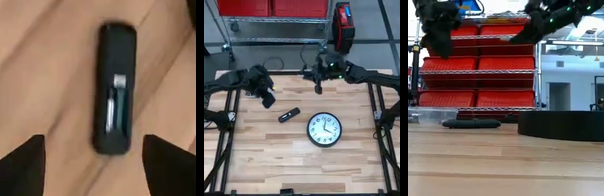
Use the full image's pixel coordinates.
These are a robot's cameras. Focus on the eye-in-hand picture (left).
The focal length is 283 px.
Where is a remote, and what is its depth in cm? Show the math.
Pixel: (114, 89)
Endpoints: (111, 155), (117, 22)
Span in pixels = √((117 - 111)² + (155 - 22)²) = 133 px
Actual span ≈ 15.0 cm
Distance from the camera = focal length × actual span / span in pixels = 283 × 15.0 / 133 = 31.9 cm
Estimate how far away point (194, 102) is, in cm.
36.1
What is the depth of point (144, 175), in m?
0.335
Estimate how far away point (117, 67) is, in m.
0.312
